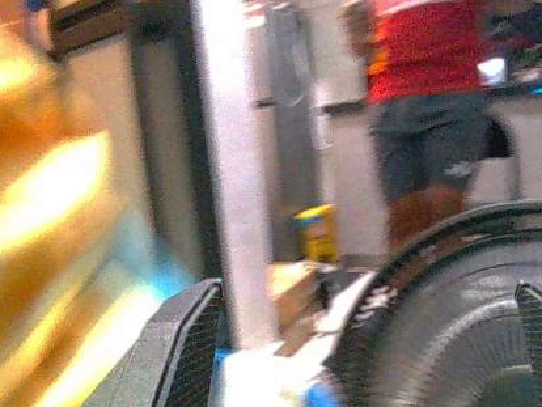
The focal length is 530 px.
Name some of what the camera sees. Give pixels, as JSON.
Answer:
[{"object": "standing fan", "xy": [525, 377]}]

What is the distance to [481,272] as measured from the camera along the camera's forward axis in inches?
16.84

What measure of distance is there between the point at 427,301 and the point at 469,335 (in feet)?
0.152

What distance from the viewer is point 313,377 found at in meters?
0.390

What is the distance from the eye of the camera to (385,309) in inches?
18.22

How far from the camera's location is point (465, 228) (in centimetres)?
43.5

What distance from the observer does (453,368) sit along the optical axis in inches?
16.28

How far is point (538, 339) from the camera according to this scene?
10.1 cm

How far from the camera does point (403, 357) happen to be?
442mm

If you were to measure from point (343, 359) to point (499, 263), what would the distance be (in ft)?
0.508

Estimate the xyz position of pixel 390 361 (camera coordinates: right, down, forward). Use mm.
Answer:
(103, 136, 445)

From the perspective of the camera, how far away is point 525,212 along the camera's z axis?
0.411 m

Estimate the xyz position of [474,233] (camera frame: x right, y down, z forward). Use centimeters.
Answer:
(17.1, 2.5, 43.4)

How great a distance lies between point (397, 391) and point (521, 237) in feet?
0.536
